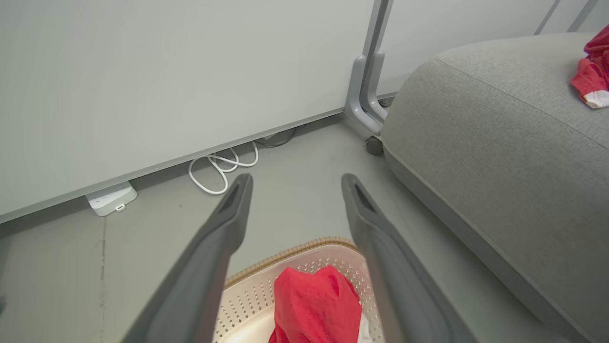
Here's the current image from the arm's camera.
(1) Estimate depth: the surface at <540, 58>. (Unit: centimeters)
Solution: ~38.1 centimeters.
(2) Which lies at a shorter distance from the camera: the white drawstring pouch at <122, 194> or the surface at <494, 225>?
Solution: Not found.
